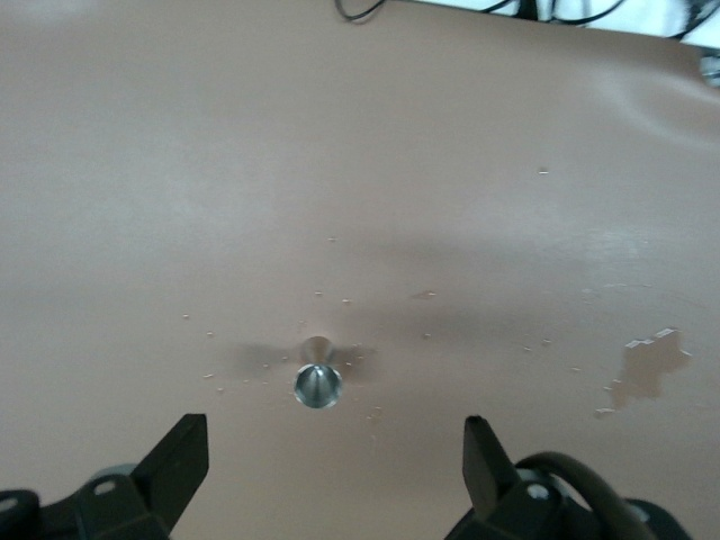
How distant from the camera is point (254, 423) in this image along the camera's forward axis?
1.814 feet

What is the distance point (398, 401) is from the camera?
571mm

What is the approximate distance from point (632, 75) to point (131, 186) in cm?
63.6

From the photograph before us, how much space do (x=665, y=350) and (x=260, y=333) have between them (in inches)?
21.91

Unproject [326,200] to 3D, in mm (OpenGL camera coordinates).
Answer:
(-44, 90, -530)

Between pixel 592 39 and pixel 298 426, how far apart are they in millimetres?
616

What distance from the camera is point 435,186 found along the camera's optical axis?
54.3cm

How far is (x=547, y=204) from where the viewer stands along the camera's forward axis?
562 millimetres

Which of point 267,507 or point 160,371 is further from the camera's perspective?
point 267,507

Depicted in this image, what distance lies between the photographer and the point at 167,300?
523 millimetres

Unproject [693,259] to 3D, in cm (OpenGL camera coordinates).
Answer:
(45.5, 2.1, -59.5)

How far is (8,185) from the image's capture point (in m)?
0.488

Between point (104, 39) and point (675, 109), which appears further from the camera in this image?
point (675, 109)

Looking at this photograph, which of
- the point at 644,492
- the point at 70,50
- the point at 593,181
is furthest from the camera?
the point at 644,492

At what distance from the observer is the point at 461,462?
0.591 meters

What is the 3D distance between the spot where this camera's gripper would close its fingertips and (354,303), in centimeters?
38.6

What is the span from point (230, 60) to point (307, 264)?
0.831ft

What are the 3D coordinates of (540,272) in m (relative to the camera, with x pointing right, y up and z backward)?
(0.233, 0.002, -0.572)

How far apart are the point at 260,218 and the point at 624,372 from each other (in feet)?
1.756

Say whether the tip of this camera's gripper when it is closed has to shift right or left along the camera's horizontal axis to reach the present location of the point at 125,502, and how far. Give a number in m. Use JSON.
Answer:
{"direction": "left", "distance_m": 0.044}

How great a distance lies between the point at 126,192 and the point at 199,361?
0.714 feet

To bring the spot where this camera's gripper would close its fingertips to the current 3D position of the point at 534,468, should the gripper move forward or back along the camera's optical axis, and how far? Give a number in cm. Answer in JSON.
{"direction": "back", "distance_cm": 1.9}

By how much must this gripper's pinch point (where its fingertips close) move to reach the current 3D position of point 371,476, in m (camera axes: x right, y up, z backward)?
(0.021, -0.207, -0.414)

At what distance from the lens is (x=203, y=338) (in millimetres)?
533

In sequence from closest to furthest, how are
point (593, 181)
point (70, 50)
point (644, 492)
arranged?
1. point (70, 50)
2. point (593, 181)
3. point (644, 492)

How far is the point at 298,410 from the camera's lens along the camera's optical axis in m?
0.557

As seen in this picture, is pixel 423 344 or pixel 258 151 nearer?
pixel 258 151
